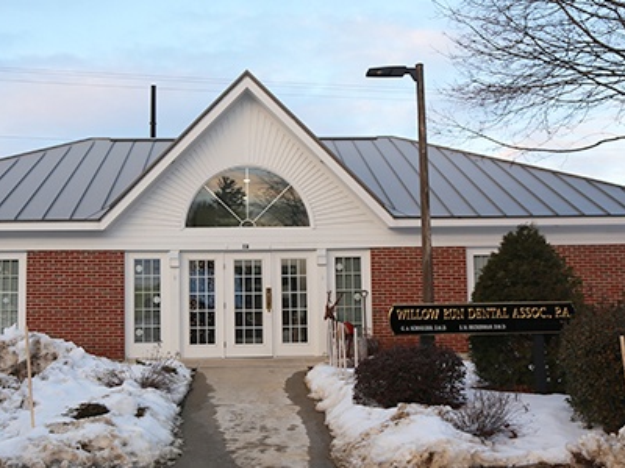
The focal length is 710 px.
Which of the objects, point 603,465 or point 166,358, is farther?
point 166,358

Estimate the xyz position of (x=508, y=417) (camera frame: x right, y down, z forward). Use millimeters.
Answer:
(2138, 2013, 7978)

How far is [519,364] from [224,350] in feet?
21.4

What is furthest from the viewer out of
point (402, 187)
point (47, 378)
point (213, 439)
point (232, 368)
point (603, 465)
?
point (402, 187)

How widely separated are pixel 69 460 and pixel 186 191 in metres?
8.54

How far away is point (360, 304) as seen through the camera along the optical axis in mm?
14951

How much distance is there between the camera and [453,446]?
6.83 metres

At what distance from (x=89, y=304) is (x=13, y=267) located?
180 centimetres

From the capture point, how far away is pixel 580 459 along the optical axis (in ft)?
22.0

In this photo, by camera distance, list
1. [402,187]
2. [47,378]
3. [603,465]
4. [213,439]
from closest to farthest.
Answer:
[603,465]
[213,439]
[47,378]
[402,187]

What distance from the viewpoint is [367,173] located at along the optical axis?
17.2m

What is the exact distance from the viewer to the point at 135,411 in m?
8.22

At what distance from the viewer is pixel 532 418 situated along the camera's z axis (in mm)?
8082

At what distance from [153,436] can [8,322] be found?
7.93 metres

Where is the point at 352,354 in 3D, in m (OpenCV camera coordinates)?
(0.70, 2.14, 12.64)

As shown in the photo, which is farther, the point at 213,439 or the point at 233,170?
the point at 233,170

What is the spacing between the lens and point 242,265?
14687mm

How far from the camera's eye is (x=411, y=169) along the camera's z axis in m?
17.8

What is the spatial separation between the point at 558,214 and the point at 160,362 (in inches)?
341

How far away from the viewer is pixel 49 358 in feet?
37.3

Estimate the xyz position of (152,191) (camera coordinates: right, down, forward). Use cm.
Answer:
(-332, -89, 1445)

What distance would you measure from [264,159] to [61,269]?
4.78 meters
